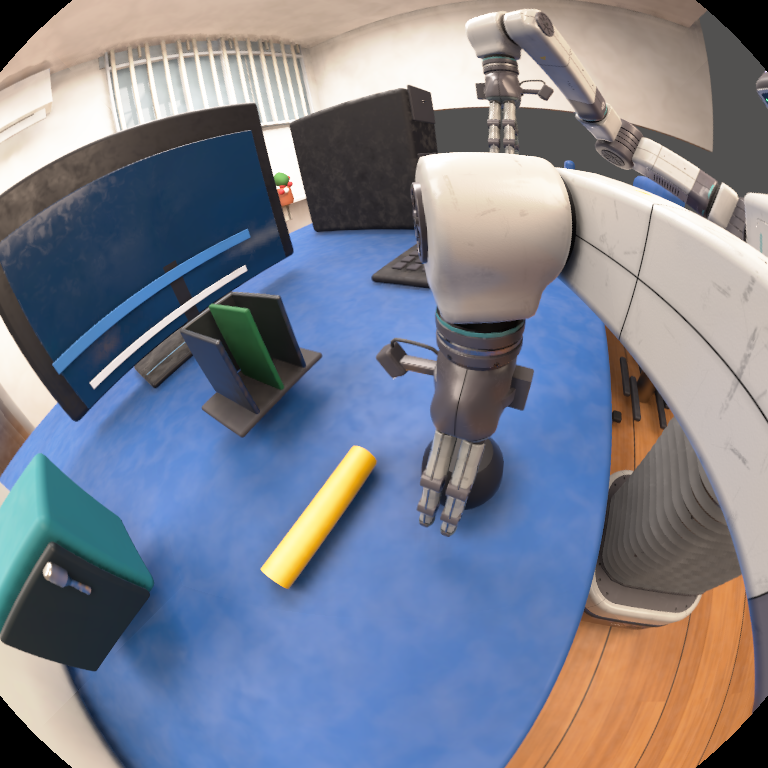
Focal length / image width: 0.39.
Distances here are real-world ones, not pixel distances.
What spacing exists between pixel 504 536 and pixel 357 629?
178 millimetres

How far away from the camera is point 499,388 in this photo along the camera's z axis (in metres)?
0.186

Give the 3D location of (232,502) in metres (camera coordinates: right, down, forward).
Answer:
(-0.202, 0.158, 0.341)

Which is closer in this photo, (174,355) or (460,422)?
(460,422)

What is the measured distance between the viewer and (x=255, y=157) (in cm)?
65.6

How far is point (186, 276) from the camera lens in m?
0.628

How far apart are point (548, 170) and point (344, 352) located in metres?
0.473

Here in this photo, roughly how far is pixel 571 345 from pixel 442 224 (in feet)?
1.579

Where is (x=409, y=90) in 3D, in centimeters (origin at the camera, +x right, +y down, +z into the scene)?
(9.3, -107.4, 71.0)

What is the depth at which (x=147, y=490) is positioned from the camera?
362mm

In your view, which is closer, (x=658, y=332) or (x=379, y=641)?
(x=658, y=332)

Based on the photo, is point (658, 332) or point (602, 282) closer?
point (658, 332)

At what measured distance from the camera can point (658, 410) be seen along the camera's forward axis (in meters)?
1.035

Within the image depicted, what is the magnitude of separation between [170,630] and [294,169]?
483.7 cm

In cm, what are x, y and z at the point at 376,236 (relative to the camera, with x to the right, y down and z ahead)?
(-3.1, -61.0, 113.1)

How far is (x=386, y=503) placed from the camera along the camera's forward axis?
12.66 inches

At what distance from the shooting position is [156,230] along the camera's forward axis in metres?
0.509

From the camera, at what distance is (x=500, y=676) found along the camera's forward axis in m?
0.161

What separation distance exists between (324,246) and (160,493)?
1086 mm

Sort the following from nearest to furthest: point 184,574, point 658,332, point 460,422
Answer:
1. point 658,332
2. point 460,422
3. point 184,574

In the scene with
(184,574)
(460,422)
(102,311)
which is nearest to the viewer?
(460,422)

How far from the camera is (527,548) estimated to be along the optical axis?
253 millimetres

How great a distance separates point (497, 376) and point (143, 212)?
2.651ft
